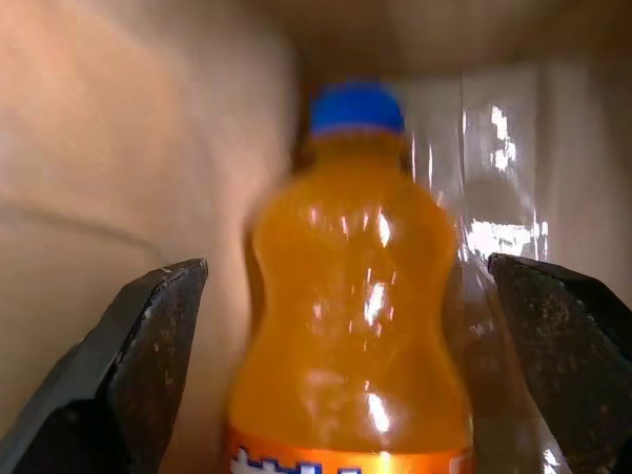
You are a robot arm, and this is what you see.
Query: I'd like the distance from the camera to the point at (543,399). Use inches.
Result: approximately 3.2 in
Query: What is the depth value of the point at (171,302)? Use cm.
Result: approximately 8.0 cm
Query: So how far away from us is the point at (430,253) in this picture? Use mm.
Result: approximately 106 mm
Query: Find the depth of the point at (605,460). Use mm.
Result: approximately 67 mm
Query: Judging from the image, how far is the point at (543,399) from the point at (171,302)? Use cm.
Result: approximately 7.5 cm
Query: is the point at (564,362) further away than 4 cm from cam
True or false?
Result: true
